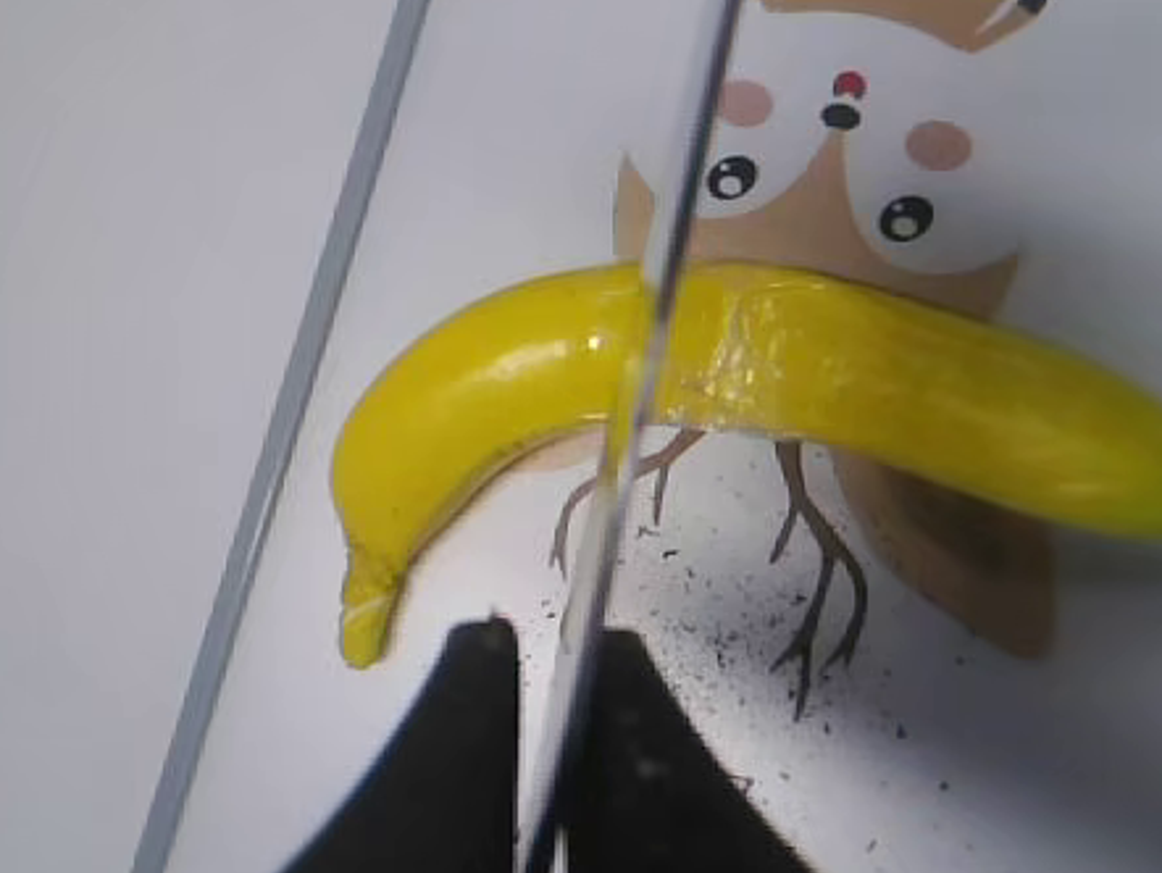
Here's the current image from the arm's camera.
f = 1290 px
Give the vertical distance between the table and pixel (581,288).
It's 3.6 cm up.
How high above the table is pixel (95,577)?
It's 0.0 cm up.
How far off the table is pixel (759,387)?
It's 3.3 cm up.
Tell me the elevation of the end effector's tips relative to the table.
I'd estimate 17.3 cm.
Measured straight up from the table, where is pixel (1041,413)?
It's 3.3 cm up.
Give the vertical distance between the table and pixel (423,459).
Its height is 3.2 cm.
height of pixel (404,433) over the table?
Its height is 3.4 cm.
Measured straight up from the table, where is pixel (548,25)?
It's 0.0 cm up.
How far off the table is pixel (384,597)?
Its height is 1.6 cm.
